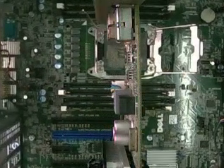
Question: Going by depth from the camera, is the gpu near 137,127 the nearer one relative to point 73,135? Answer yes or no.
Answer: yes

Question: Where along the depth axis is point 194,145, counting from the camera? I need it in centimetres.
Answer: 39.4

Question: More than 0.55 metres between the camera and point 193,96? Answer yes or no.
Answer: no

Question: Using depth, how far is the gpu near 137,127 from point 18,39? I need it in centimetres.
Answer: 29.6

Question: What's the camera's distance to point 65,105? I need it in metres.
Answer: 0.380

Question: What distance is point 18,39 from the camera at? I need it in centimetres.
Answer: 37.7

